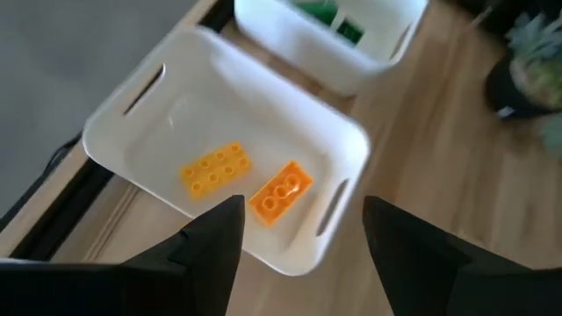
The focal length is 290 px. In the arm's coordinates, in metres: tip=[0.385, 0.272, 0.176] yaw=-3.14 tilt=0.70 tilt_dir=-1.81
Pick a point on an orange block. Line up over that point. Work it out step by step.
Orange block: pixel (285, 188)
Going straight down, the gripper lands at: (256, 239)
Offset right in the image: about 0.023 m
Offset up in the image: about 0.047 m
Image right, in the arm's axes = (cos(yaw), sin(yaw)) = (cos(-3.14), sin(-3.14)) = (-1.000, -0.002)
Image up, in the arm's axes = (-sin(yaw), cos(yaw)) = (0.002, -1.000)
Move = offset right * image right + offset up * image up = 0.023 * (-1.000, -0.002) + 0.047 * (0.002, -1.000) = (-0.023, -0.047) m
Goal = tip + move = (0.385, 0.272) + (-0.023, -0.047) = (0.362, 0.225) m
Distance to move = sqrt((-0.023)^2 + (-0.047)^2) = 0.052 m
Lined up to begin with (within 0.02 m)? 0.052 >= 0.02, so no
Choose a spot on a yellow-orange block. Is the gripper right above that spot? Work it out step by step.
Yellow-orange block: pixel (209, 172)
Going straight down, the gripper lands at: (256, 239)
Offset right in the image: about -0.049 m
Offset up in the image: about 0.058 m
Image right, in the arm's axes = (cos(yaw), sin(yaw)) = (cos(-3.14), sin(-3.14)) = (-1.000, -0.002)
Image up, in the arm's axes = (-sin(yaw), cos(yaw)) = (0.002, -1.000)
Move = offset right * image right + offset up * image up = -0.049 * (-1.000, -0.002) + 0.058 * (0.002, -1.000) = (0.049, -0.058) m
Goal = tip + move = (0.385, 0.272) + (0.049, -0.058) = (0.434, 0.214) m
Distance to move = sqrt(0.049^2 + (-0.058)^2) = 0.076 m
Lined up (within 0.02 m)? 0.076 >= 0.02, so no
